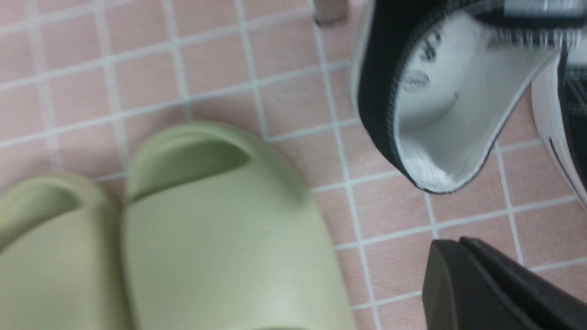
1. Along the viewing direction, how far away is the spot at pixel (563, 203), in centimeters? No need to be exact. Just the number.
25
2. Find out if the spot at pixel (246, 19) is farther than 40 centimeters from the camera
No.
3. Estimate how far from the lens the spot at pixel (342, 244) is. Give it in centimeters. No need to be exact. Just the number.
26
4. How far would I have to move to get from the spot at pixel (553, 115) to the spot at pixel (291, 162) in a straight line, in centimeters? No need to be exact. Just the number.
16
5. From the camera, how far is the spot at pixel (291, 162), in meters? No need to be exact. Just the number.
0.27
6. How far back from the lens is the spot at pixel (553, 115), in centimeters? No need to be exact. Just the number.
24
